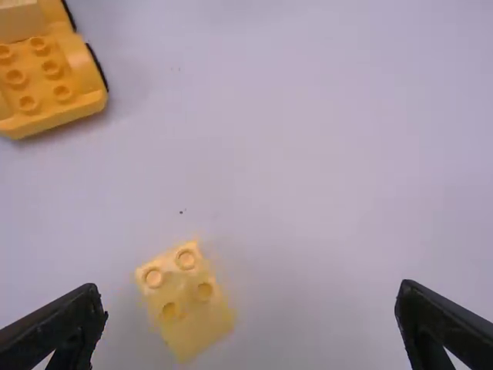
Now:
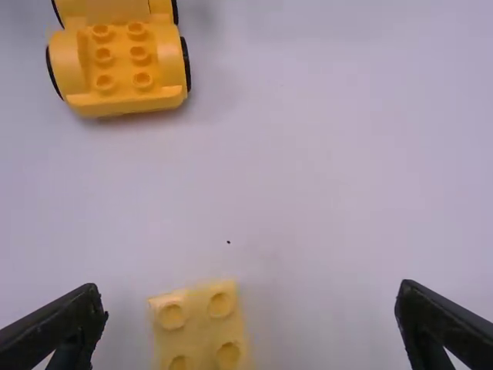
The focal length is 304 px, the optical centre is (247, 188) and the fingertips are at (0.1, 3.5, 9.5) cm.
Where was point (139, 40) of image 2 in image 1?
[45, 54]
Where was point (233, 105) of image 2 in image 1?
[150, 95]
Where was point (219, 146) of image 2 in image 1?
[149, 133]
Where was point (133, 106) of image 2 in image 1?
[61, 119]
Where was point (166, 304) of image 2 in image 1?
[146, 270]
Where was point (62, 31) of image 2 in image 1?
out of view
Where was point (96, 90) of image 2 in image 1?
[21, 112]
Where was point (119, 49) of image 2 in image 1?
[28, 68]
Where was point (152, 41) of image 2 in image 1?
[59, 53]
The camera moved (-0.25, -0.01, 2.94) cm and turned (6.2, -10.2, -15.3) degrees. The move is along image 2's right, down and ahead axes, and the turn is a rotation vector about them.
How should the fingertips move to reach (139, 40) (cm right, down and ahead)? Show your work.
Match in image 1: (45, 54)
Lens distortion: small
With the camera's turn undone = (45, 54) rotated by (-6.2, 10.2, 15.3) degrees = (154, 65)
Parallax in y = 65 - 40 = 25 px
Pixels from centre = 65 - 188 = -123 px
Depth = (focal length * move down - pixels from centre * move ahead) / parallax = (304 * (-0.01) - (-123) * 2.94) / 25 = (-3.04 - (-361.62)) / 25 = 358.58 / 25 = 14.3 cm
Right of the camera = (x - centre x) * depth / focal length = (139 - 247) * 14.3 / 304 = -5.1 cm
Down from the camera = (y - centre y) * depth / focal length = (40 - 188) * 14.3 / 304 = -7.0 cm
Offset = (right, down, depth) - fingertips = (-5.1, -7.0, 14.3) - (0.1, 3.5, 9.5) = (-5.2, -10.5, 4.8) cm
Would the fingertips close on that exact spot? no
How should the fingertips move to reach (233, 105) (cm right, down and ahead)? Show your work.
Match in image 1: (150, 95)
Lens distortion: small, but the shift is too small to rely on once the turn is undone
Depth ~ 16.7 cm
Right of the camera = (x - centre x) * depth / focal length = (233 - 247) * 16.7 / 304 = -0.8 cm
Down from the camera = (y - centre y) * depth / focal length = (105 - 188) * 16.7 / 304 = -4.6 cm
Offset = (right, down, depth) - fingertips = (-0.8, -4.6, 16.7) - (0.1, 3.5, 9.5) = (-0.9, -8.1, 7.2) cm
Would the fingertips close on that exact spot? no
